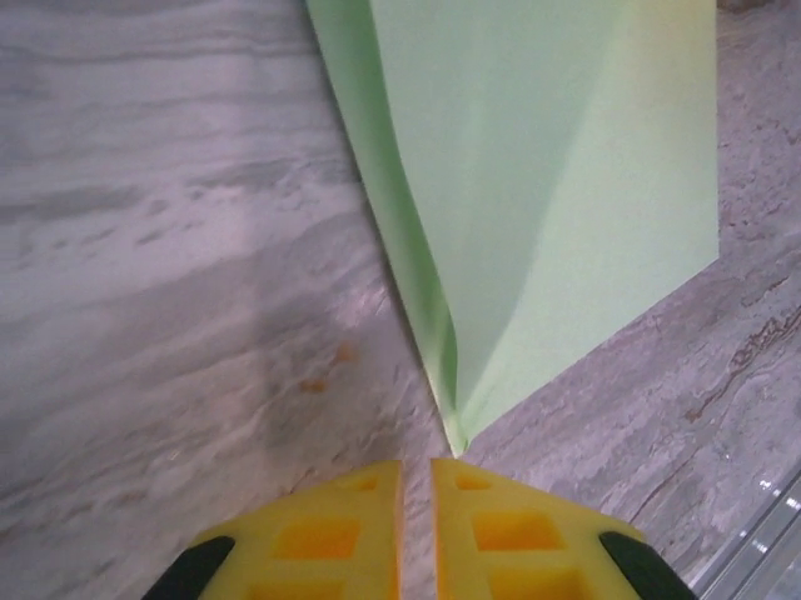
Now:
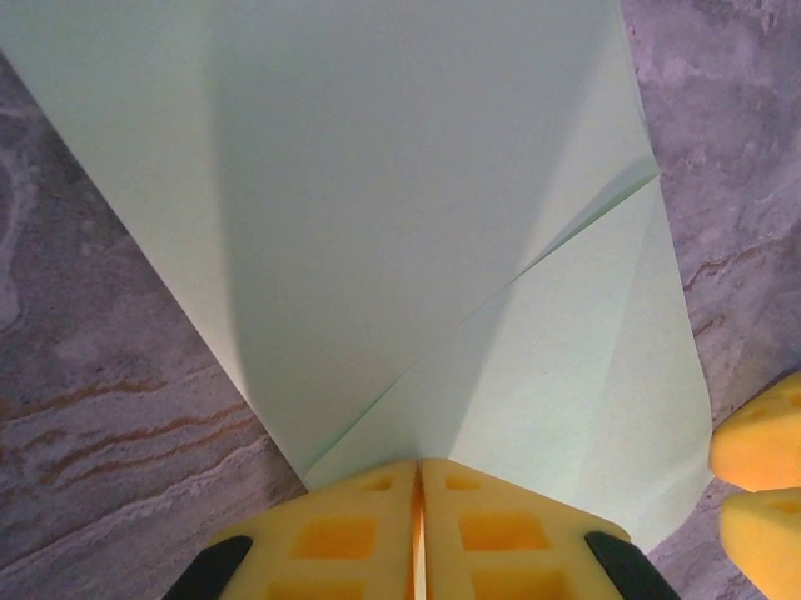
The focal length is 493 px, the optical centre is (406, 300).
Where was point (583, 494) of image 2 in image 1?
[638, 143]
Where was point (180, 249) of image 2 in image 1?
out of view
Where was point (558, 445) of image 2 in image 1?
[621, 61]
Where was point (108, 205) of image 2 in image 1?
out of view
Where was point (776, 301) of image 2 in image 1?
out of view
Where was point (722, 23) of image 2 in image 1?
out of view
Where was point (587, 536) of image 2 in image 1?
on the gripper
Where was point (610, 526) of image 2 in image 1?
on the gripper
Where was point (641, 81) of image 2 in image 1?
out of view
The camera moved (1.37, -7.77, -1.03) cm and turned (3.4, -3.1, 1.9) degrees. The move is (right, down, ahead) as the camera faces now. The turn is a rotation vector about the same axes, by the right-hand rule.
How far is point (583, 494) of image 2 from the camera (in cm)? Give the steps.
Same point in image 1: (638, 143)
Lens distortion: small
Without the rotation = (638, 143) rotated by (-3.4, 3.1, -1.9) degrees = (662, 163)
Shift in y = 163 - 494 = -331 px
Pixels from centre = 163 - 300 = -137 px
Depth = (focal length · move down - pixels from centre · move ahead) / shift = (493 · (-7.77) - (-137) · (-1.03)) / (-331) = (-3830.61 - 141.11) / (-331) = -3971.72 / (-331) = 12.0 cm
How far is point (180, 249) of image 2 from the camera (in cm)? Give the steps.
Same point in image 1: out of view, so can't triangulate
Depth ≈ 6.7 cm
